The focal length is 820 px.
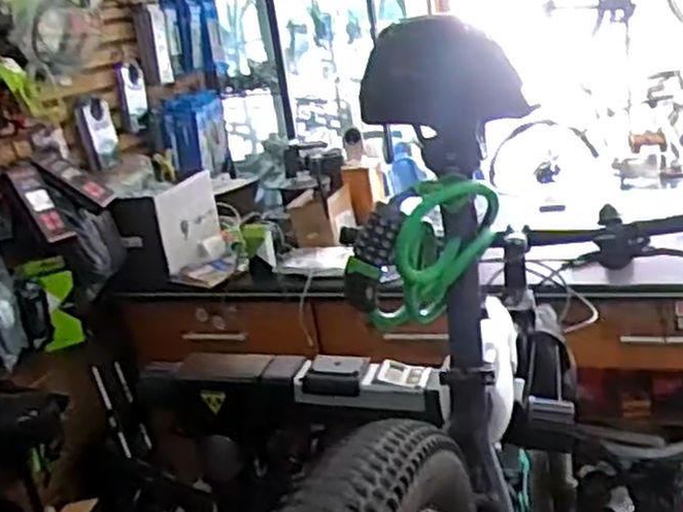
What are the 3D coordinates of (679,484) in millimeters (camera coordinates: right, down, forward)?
(906, 614, 2138)

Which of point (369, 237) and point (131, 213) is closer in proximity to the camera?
point (369, 237)

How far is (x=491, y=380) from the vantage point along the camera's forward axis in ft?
2.487

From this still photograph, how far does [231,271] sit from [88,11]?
3.144 feet

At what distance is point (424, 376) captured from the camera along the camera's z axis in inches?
34.89

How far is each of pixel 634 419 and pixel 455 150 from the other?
6.123 feet

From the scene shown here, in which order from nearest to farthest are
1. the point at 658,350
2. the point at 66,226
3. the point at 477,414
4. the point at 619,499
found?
the point at 477,414
the point at 658,350
the point at 619,499
the point at 66,226

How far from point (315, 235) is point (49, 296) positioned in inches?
30.91

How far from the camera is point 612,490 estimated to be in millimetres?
2178

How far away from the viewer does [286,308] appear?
8.106 feet

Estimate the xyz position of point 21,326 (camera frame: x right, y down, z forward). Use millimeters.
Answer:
(-855, 188, 2294)

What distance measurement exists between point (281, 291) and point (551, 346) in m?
1.361

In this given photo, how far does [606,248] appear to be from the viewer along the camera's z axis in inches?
57.99

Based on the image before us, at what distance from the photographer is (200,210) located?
278.4 centimetres

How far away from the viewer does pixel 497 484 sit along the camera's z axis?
0.693m

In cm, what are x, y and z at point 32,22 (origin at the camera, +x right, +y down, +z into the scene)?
(-92.8, -70.7, 257.6)

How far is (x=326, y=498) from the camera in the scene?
1.047 ft

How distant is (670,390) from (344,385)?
1.638 m

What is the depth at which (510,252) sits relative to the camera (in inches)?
53.08

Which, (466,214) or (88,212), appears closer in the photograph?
(466,214)

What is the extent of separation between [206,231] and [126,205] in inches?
10.56

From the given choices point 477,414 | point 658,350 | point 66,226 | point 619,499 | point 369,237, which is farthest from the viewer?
point 66,226
